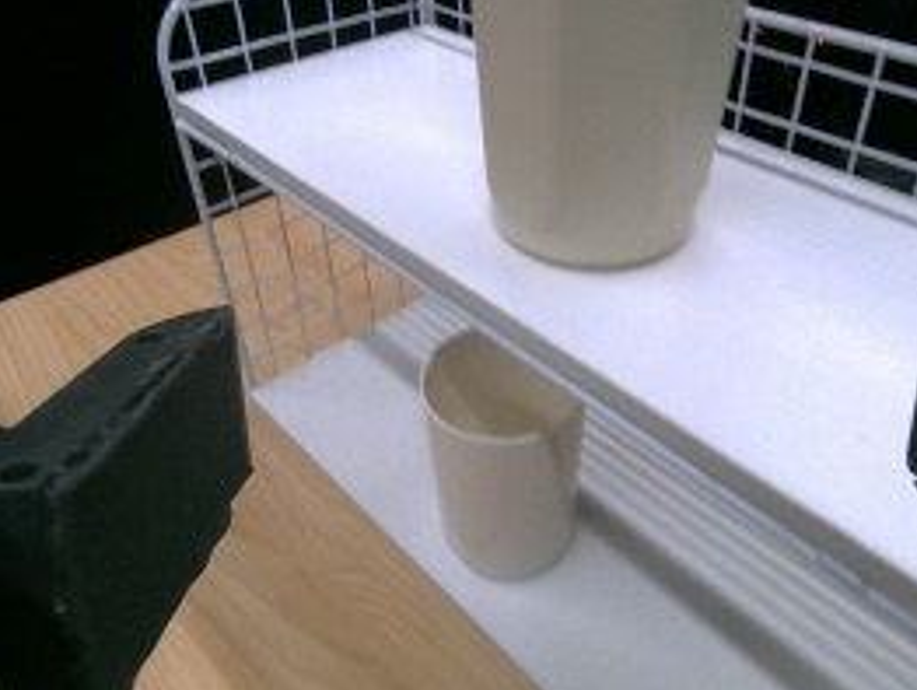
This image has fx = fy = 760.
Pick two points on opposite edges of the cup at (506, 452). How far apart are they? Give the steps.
True size ≈ 6.0 cm
Opposite edges: (436, 463), (577, 442)
Size in pixels = √((577 − 436)² + (463 − 442)²) = 143 px
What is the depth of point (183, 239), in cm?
62.2
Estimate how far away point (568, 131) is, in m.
0.208
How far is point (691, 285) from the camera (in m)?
0.234
